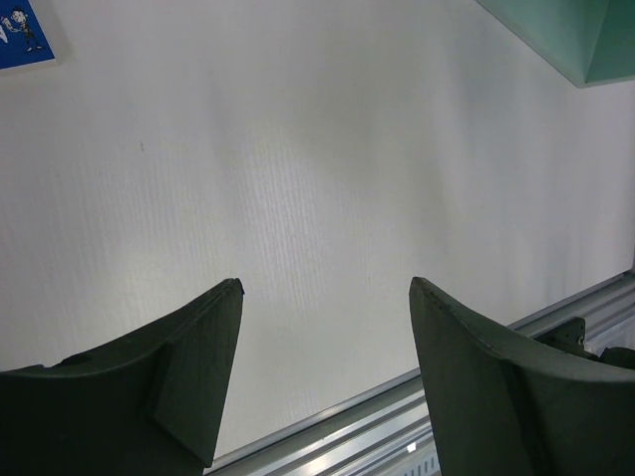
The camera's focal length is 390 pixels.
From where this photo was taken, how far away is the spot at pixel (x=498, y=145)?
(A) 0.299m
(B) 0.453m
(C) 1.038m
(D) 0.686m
(B) 0.453m
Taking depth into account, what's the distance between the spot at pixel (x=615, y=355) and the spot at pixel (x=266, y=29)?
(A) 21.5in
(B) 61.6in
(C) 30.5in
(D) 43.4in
(A) 21.5in
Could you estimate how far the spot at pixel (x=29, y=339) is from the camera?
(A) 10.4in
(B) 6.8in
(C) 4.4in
(A) 10.4in
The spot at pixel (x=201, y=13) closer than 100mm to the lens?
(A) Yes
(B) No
(B) No
